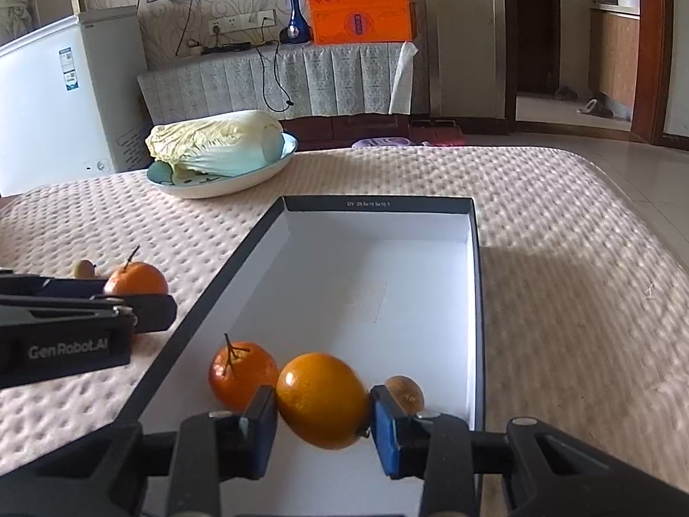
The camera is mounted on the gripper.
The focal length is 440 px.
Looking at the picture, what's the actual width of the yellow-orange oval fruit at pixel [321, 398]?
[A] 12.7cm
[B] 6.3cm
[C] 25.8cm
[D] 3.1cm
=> D
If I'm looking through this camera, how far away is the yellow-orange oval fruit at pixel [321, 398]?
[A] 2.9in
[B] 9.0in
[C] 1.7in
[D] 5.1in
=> D
